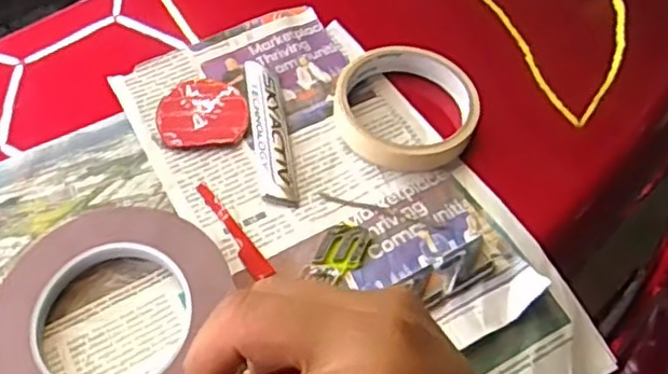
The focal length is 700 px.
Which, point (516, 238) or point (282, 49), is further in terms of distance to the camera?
point (282, 49)

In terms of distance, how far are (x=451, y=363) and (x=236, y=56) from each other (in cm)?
28.1

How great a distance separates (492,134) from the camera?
1.481 meters

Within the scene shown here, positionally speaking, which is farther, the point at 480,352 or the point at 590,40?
the point at 590,40

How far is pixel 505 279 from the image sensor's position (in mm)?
389

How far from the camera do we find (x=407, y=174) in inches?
16.80

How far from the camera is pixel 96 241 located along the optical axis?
38.0cm

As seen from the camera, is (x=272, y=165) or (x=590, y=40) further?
(x=590, y=40)

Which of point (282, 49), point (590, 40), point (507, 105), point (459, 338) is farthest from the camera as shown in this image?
point (507, 105)

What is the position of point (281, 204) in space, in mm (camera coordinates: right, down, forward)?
(-32, 9, 413)

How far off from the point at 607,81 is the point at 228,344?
1.112 meters

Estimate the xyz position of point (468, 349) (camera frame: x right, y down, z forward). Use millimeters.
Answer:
(67, 81, 370)

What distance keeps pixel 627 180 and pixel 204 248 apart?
1.584ft

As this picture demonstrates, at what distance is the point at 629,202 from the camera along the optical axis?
0.707 metres

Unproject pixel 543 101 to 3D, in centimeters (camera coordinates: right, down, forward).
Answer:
(39.5, -16.5, 135.4)

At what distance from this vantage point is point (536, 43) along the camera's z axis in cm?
128.6

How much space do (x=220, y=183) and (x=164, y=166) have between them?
0.037m

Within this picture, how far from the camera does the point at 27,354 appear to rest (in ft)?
1.130

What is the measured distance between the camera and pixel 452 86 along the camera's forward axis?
0.458m

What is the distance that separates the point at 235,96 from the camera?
448mm

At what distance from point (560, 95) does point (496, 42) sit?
159 mm

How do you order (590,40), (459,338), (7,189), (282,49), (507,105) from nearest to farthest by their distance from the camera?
(459,338) → (7,189) → (282,49) → (590,40) → (507,105)

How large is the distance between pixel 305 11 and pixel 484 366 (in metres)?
0.264
